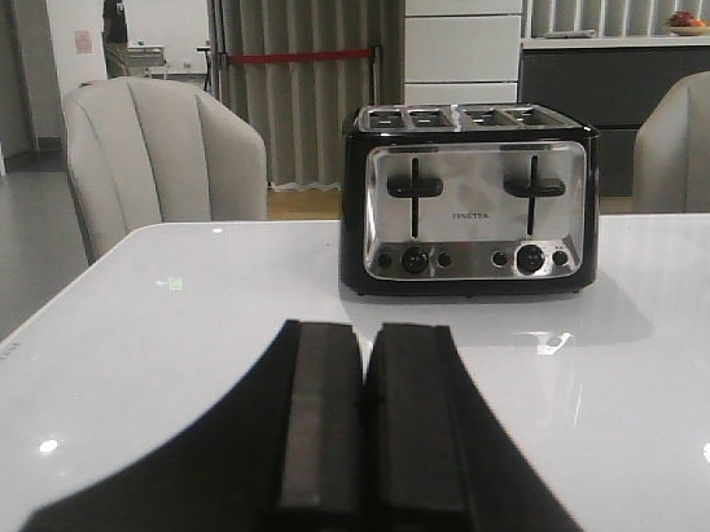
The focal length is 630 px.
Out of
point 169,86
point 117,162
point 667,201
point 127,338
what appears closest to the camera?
point 127,338

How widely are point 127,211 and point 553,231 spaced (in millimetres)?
1081

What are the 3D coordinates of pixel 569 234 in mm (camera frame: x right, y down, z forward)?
(214, -31, 632)

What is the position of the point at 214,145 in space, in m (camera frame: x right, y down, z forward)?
(-0.352, -0.302, 1.583)

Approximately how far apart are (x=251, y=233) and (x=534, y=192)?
1.389 ft

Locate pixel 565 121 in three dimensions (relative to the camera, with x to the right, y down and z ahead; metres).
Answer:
(0.221, -0.152, 0.657)

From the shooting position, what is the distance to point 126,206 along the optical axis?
4.721 feet

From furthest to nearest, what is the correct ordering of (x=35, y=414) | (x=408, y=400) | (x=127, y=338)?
1. (x=127, y=338)
2. (x=35, y=414)
3. (x=408, y=400)

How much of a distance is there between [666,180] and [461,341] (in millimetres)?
1334

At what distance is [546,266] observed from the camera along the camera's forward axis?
0.64m

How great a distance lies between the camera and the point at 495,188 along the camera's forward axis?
2.018ft

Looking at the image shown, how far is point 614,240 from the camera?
823 millimetres

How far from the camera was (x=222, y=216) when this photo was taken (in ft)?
5.30

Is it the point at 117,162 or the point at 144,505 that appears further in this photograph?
the point at 117,162

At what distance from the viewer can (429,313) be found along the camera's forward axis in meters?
0.63

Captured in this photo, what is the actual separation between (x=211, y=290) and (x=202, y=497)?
648mm

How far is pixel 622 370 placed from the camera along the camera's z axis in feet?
1.71

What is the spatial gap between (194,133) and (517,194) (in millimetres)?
1137

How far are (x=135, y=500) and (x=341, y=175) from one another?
1.886 ft

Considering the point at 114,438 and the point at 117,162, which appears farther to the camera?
the point at 117,162

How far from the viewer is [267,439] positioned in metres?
0.08

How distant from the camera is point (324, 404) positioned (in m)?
0.09

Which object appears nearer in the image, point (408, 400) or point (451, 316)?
point (408, 400)
